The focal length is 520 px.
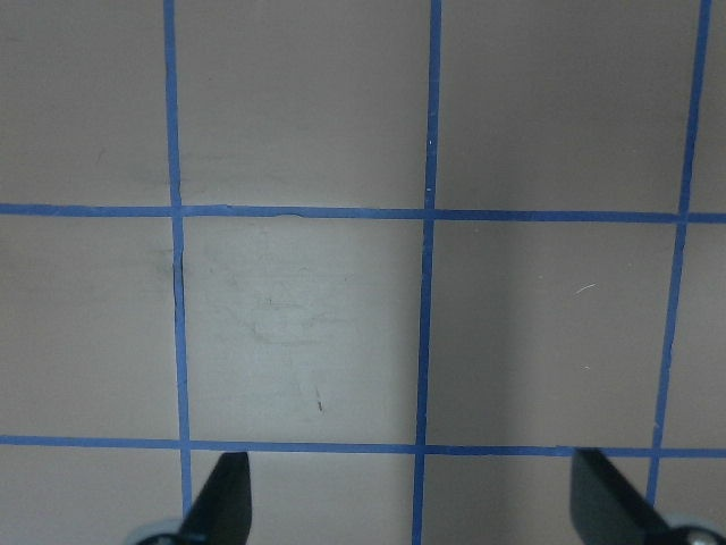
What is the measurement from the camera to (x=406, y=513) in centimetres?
54.6

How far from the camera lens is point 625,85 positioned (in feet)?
1.572

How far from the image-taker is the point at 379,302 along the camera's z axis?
512 millimetres

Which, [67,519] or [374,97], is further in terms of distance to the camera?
[67,519]

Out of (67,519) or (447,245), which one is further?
(67,519)

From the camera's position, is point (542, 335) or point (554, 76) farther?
point (542, 335)

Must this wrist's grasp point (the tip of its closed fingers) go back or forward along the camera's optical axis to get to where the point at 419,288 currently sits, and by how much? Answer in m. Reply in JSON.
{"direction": "forward", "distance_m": 0.349}

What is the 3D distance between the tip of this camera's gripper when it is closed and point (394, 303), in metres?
0.353

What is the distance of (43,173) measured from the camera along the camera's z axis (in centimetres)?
49.5

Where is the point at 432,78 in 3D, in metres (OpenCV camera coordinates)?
(0.059, -0.176, 0.480)

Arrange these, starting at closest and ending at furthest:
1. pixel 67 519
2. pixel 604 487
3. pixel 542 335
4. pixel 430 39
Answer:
pixel 604 487, pixel 430 39, pixel 542 335, pixel 67 519

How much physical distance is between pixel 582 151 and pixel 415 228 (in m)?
0.170

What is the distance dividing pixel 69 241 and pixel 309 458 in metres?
0.318

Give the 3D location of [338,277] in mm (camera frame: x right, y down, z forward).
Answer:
(-29, 6, 508)

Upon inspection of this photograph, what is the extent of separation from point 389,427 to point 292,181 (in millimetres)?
263

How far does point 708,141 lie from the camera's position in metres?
0.486

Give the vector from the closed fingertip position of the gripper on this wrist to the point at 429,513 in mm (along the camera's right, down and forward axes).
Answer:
(52, 193, 385)

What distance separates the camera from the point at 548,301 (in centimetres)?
51.1

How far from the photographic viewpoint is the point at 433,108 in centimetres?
48.4

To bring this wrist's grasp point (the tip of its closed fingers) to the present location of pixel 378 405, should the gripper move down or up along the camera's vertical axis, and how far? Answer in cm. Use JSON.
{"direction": "down", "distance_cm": 7.7}

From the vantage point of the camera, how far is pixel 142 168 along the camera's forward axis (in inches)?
19.43

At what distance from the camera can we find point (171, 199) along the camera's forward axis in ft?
1.634

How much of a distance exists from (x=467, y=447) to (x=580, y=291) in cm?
19.3

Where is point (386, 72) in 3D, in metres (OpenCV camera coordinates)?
(0.017, -0.182, 0.479)

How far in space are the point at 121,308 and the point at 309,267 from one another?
18.9cm

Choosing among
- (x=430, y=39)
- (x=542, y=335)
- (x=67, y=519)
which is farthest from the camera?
(x=67, y=519)

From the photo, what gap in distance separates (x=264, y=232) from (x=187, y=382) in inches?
6.73
